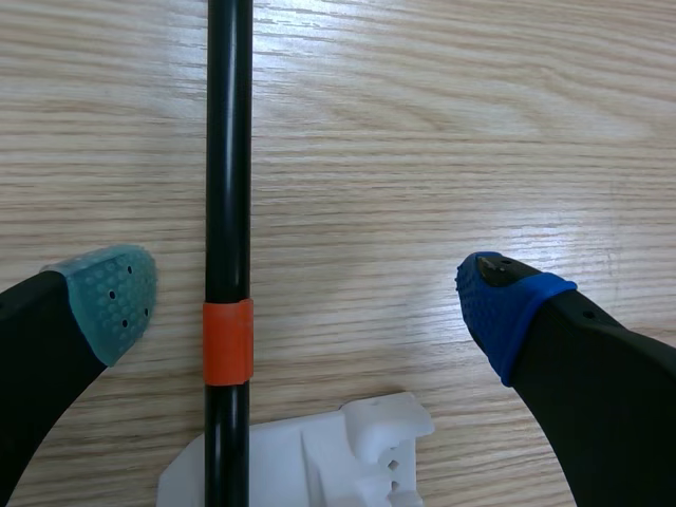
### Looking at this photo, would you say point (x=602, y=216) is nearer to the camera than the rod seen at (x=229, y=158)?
nope

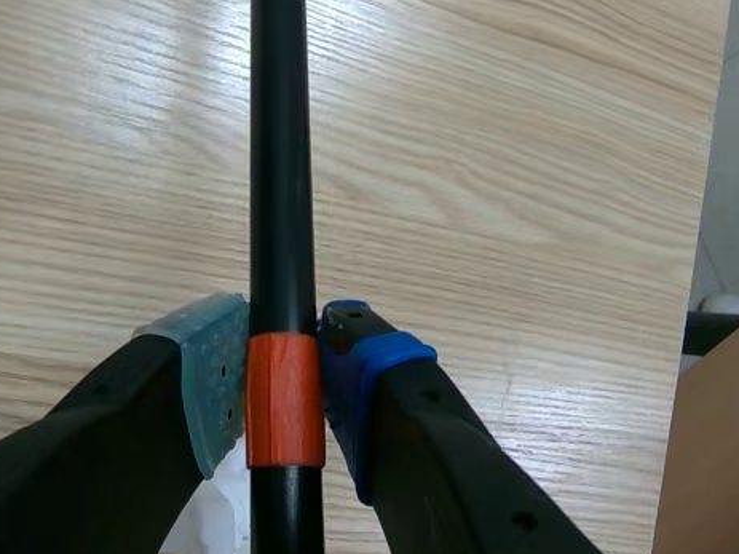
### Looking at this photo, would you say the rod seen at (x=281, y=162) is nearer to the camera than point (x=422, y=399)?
nope

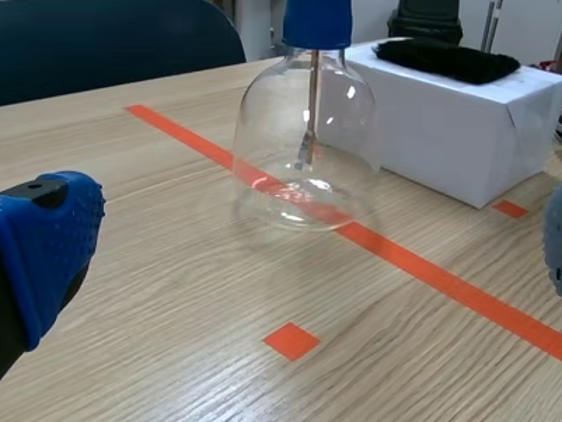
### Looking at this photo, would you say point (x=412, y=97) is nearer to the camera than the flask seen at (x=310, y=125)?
nope

